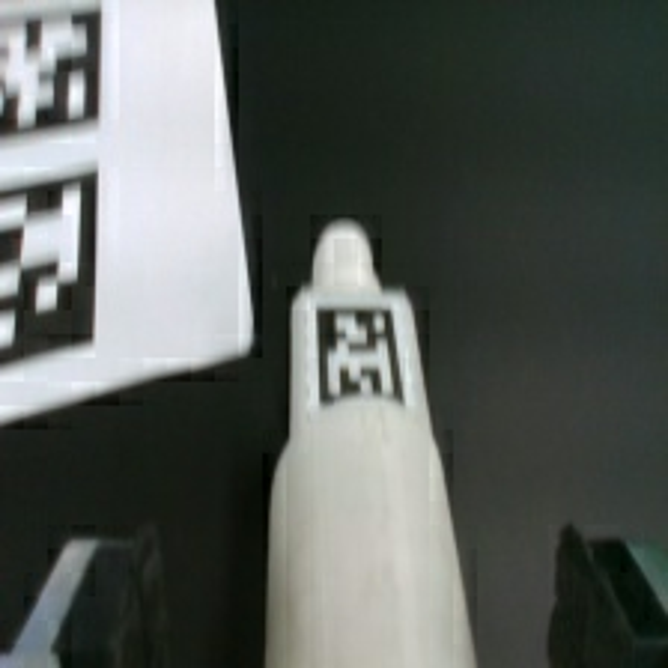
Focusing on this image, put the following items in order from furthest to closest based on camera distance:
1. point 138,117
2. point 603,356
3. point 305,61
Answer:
point 305,61, point 138,117, point 603,356

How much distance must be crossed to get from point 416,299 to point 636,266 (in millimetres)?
87

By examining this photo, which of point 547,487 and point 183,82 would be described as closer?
point 547,487

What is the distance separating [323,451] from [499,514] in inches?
2.64

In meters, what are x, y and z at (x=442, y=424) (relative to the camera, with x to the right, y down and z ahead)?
(0.032, 0.017, 0.147)

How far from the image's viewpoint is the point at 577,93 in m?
0.217

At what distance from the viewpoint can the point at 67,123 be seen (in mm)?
180

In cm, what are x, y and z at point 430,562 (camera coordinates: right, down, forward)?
(1.7, 2.4, 8.5)

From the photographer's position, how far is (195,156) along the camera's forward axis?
181 mm

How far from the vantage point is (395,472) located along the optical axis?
0.092m

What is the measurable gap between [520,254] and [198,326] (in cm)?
11.7

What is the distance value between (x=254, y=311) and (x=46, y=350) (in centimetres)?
6.3

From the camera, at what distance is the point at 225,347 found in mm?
150

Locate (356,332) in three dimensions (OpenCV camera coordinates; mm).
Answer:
(4, 1, 114)

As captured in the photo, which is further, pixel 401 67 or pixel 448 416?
pixel 401 67

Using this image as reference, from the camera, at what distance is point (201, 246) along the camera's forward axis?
165mm

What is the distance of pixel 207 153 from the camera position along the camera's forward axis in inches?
7.16

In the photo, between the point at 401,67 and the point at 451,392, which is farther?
the point at 401,67

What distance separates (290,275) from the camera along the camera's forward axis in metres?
0.164

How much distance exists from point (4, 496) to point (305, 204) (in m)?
0.106

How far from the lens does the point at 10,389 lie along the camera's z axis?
0.139 m

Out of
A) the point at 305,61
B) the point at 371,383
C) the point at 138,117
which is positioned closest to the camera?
the point at 371,383

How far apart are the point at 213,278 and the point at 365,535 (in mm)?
94
